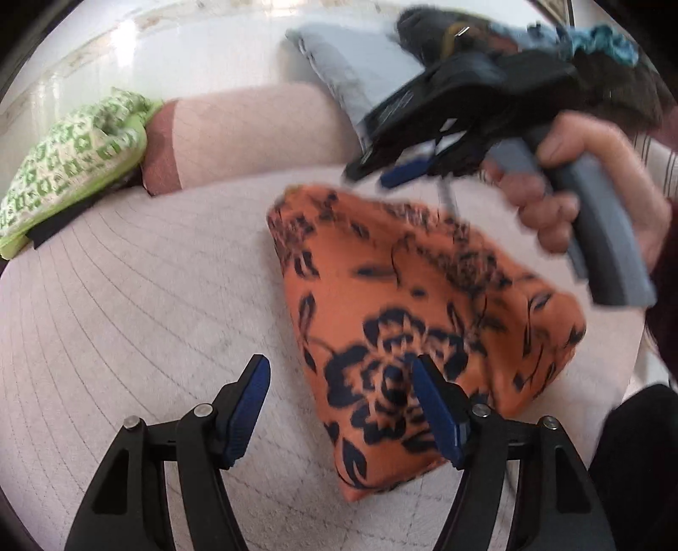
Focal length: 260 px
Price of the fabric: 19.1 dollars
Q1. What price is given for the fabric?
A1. 19.1 dollars

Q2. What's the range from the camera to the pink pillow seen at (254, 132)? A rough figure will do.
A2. Looks like 49 centimetres.

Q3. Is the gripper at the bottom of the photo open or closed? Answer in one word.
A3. Open

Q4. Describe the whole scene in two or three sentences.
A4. A piece of orange fabric with dark flowers is spread on a light quilted bed-like surface, with pillows along the back. On the right, a hand holds a black and grey device over the fabric. The black jaws of another gripper, with blue inner pads, are in the foreground.

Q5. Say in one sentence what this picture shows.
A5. An orange cloth with a dark floral pattern lies on a pale quilted surface while a hand holds a black and grey gripper device above it.

